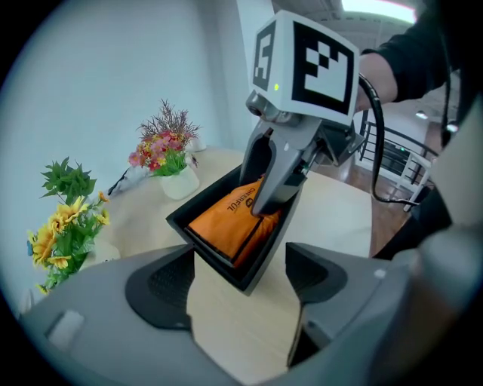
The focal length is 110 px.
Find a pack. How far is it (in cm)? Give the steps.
Location: (226, 222)
Edge pixels: (222, 198), (259, 244)
Span in the image = sqrt((259 - 222)**2 + (244 - 198)**2) = 59 px
Actual span ~ 7.9 cm
Distance from the camera = focal length * actual span / span in the image = 110 * 7.9 / 59 = 14.7 cm
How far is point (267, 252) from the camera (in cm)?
9.8
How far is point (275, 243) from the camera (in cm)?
11.3
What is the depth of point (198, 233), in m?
0.13
